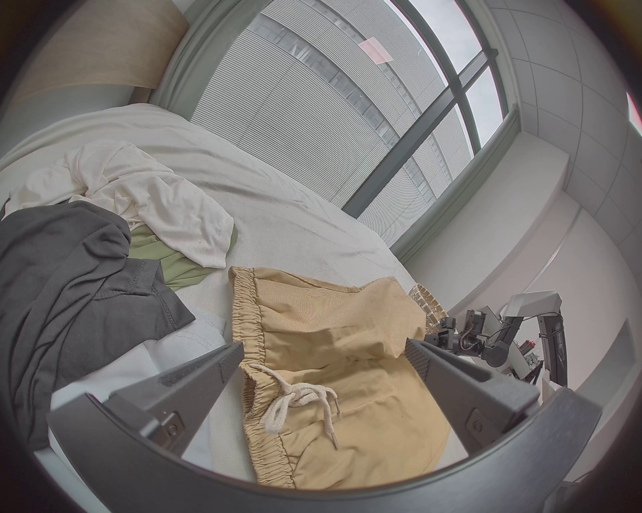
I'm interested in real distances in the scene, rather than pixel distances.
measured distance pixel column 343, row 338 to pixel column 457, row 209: 87.1 inches.
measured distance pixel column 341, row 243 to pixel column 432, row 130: 53.5 inches.
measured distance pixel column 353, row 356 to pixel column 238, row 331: 5.9 inches.
